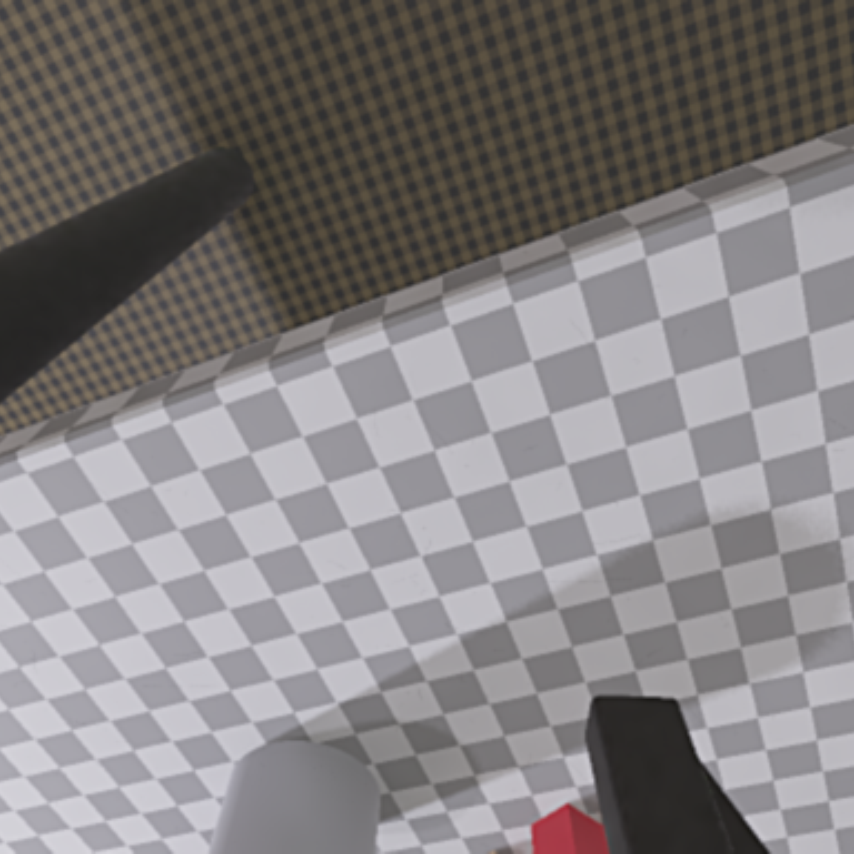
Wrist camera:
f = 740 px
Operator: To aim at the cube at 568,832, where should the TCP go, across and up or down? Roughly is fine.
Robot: 8 cm to the right, 21 cm down.
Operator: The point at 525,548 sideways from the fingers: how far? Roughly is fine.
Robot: 5 cm to the right.
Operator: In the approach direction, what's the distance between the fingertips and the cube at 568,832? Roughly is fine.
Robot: Approximately 13 cm.
